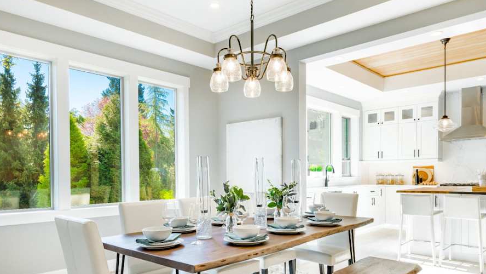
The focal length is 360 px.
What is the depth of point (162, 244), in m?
1.970
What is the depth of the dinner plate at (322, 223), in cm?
261.3
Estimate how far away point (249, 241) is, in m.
2.039
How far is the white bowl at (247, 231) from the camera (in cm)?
208.2
